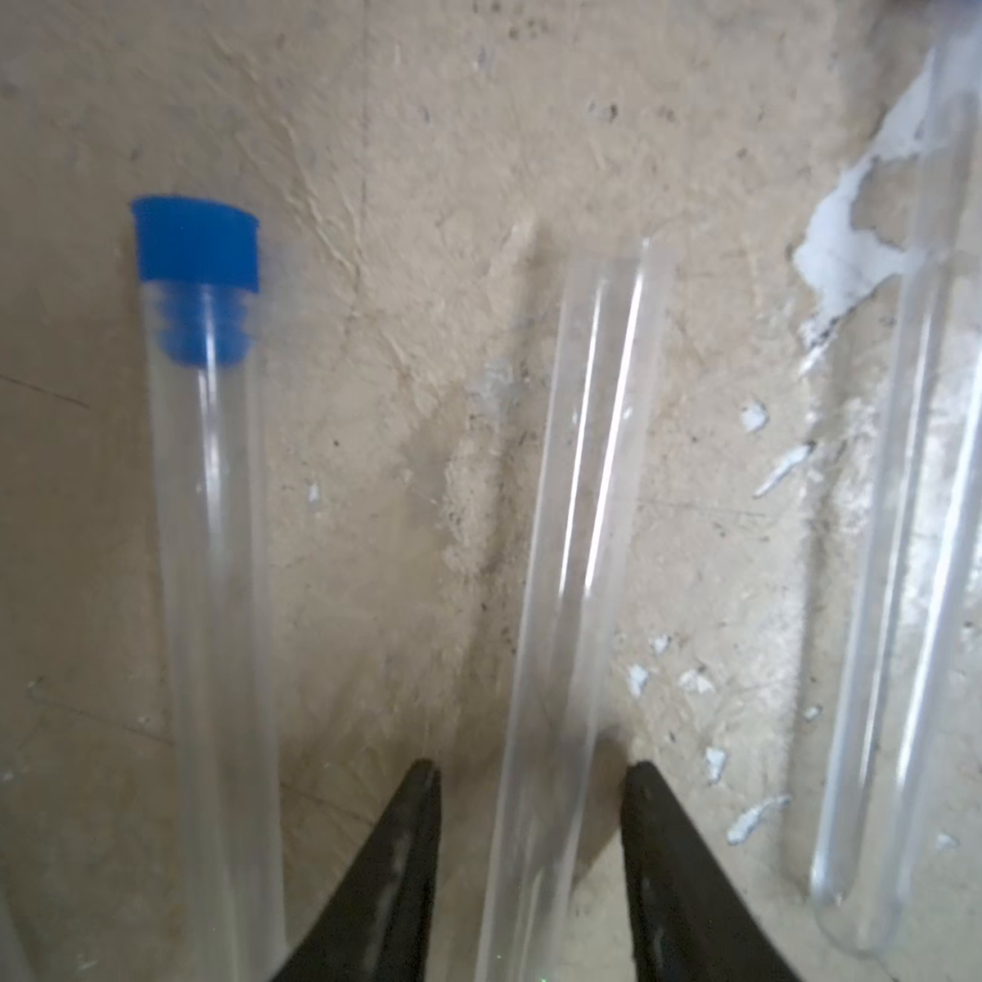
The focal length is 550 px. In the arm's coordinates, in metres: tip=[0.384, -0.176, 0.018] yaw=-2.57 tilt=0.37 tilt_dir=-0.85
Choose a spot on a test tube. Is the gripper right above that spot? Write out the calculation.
Test tube: at (614, 291)
Spot straight below the gripper: (534, 779)
Gap right in the image ≈ 0.013 m
Gap up in the image ≈ 0.080 m
Image right, in the arm's axes = (cos(yaw), sin(yaw)) = (cos(-2.57), sin(-2.57)) = (-0.841, -0.541)
Image up, in the arm's axes = (-sin(yaw), cos(yaw)) = (0.541, -0.841)
Move = gap right * image right + gap up * image up = 0.013 * (-0.841, -0.541) + 0.080 * (0.541, -0.841) = (0.032, -0.074) m
Target = tip + move = (0.384, -0.176) + (0.032, -0.074) = (0.416, -0.250) m
Length of the move = sqrt(0.032^2 + (-0.074)^2) = 0.081 m
Lined up (within 0.02 m)? 0.081 >= 0.02, so no
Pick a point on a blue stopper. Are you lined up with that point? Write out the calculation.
Blue stopper: at (194, 236)
Spot straight below the gripper: (534, 779)
Gap right in the image ≈ -0.047 m
Gap up in the image ≈ 0.085 m
Image right, in the arm's axes = (cos(yaw), sin(yaw)) = (cos(-2.57), sin(-2.57)) = (-0.841, -0.541)
Image up, in the arm's axes = (-sin(yaw), cos(yaw)) = (0.541, -0.841)
Move = gap right * image right + gap up * image up = -0.047 * (-0.841, -0.541) + 0.085 * (0.541, -0.841) = (0.086, -0.046) m
Target = tip + move = (0.384, -0.176) + (0.086, -0.046) = (0.470, -0.222) m
Length of the move = sqrt(0.086^2 + (-0.046)^2) = 0.098 m
Lined up (within 0.02 m)? 0.098 >= 0.02, so no
